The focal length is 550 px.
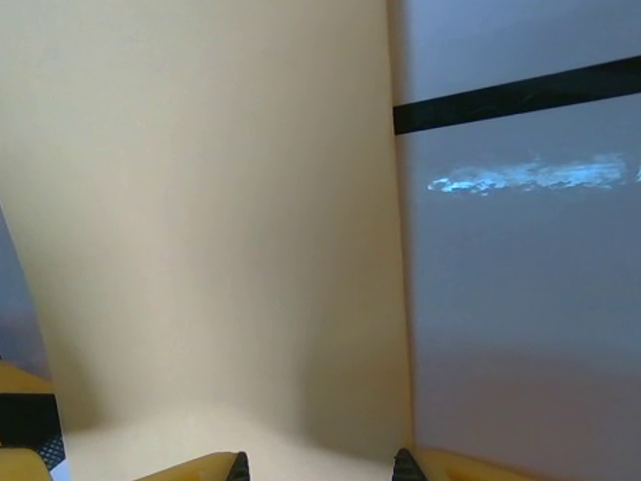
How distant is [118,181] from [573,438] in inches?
3.82

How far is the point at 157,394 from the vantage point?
0.126 m

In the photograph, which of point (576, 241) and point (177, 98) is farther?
point (177, 98)

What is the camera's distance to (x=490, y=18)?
0.071 metres

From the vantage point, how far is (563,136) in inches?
2.68

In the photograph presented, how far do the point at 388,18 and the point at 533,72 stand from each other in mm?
22

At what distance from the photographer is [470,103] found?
74mm

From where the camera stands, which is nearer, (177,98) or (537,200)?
(537,200)

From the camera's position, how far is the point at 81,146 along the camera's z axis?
0.122 m

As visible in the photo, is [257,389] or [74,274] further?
[74,274]

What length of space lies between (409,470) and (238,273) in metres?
0.046

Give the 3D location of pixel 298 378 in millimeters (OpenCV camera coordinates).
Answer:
(-4, 25, 99)

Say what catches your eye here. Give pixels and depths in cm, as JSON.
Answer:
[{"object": "sheet", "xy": [203, 214], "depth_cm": 10.4}]

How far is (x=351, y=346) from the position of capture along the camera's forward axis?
9.2cm

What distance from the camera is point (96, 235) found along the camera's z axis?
0.126 metres

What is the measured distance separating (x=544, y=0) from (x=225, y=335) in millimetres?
77

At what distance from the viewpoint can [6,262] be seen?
0.535 feet

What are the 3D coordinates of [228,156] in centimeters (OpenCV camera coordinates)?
(-1.6, -1.5, 9.7)
